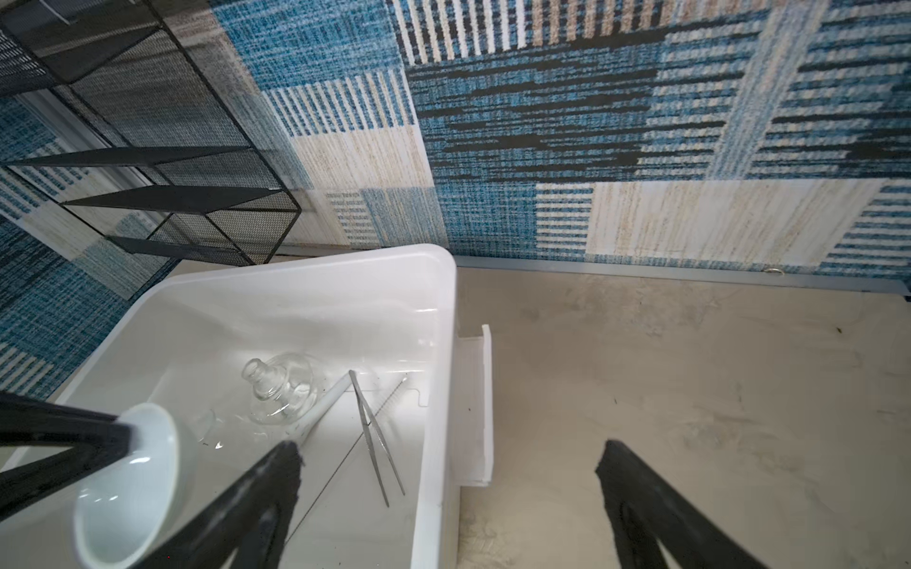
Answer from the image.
(1) Give the straight-line distance between the metal tweezers and the tool tip. A rough figure will do. Don't use digits.
Solution: Thirty-two centimetres
(2) In the end effector frame, what up/down move lines me up with the small white bowl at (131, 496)? A rough figure will do. Don't use digits.
Solution: Eight centimetres down
(3) What is the forward (approach-axis) distance from the jaw tips to the small white bowl? A rough figure will do. Don't use digits.
Solution: Four centimetres
(4) Is the small white bowl on the left or right of the gripper as seen in the photo?
Solution: Left
